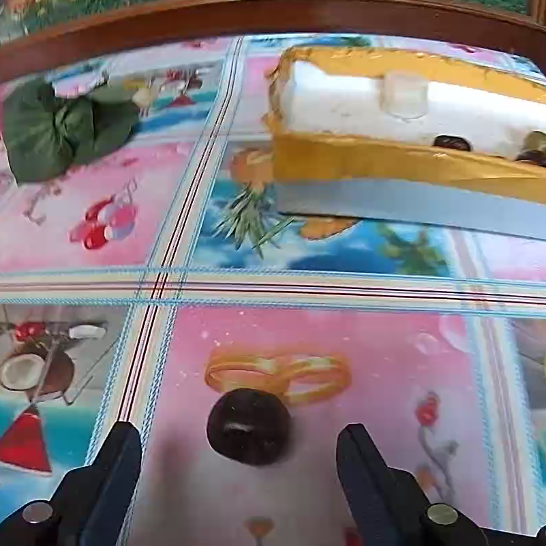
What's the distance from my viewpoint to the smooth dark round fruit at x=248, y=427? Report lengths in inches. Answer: 4.9 inches.
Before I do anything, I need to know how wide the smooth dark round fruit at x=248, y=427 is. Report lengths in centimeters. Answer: 2.6 centimeters.
